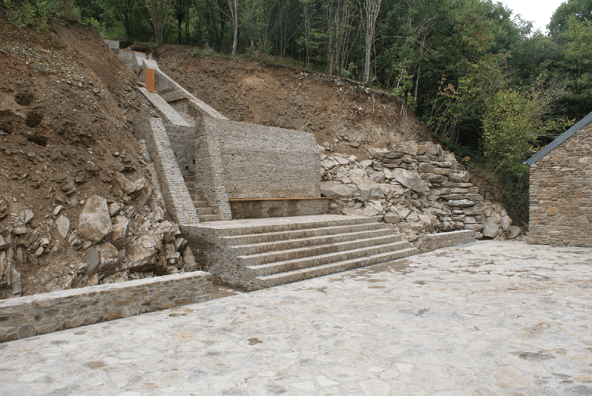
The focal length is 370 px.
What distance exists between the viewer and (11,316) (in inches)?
150

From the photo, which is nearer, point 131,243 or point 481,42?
point 131,243

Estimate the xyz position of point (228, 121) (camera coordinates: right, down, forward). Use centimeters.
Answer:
(-189, -214, 1021)

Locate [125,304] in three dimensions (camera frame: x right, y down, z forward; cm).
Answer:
(-219, 136, 468)

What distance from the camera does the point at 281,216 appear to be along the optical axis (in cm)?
1062

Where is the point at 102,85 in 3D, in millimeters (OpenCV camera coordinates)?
(-4766, -2775, 9023)

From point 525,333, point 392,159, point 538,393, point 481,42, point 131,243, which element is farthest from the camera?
point 481,42

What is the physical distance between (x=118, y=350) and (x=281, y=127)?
13.3 meters

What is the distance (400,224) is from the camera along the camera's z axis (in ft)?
39.7

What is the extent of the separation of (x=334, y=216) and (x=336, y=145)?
5250 mm

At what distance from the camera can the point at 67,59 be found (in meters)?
8.56

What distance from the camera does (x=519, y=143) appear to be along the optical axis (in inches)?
631

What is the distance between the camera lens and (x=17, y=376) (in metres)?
3.02

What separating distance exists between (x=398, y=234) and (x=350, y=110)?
7.34 metres

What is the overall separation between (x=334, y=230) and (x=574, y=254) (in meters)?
6.30

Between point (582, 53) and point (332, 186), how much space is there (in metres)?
16.6

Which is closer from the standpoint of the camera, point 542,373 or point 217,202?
point 542,373

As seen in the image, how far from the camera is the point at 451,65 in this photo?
60.8 ft

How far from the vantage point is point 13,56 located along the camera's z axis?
24.7ft

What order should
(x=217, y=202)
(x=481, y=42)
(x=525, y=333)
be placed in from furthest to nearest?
1. (x=481, y=42)
2. (x=217, y=202)
3. (x=525, y=333)

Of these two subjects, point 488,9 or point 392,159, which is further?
point 488,9

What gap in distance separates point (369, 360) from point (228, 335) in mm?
1574

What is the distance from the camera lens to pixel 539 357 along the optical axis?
3.43 meters
